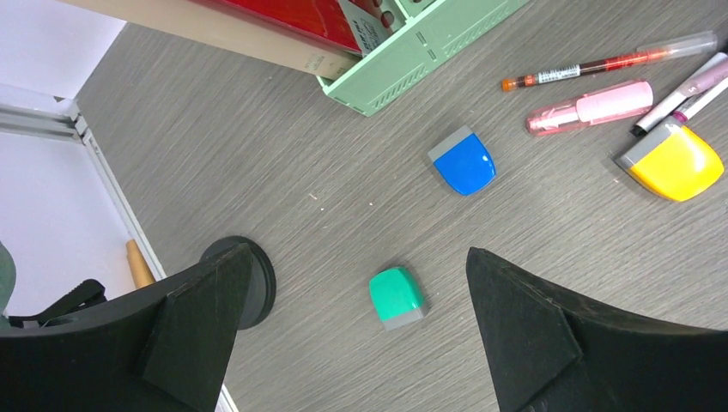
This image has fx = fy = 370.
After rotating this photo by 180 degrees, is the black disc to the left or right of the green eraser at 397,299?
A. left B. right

B. right

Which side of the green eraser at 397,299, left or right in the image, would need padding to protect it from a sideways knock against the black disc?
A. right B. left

B. left

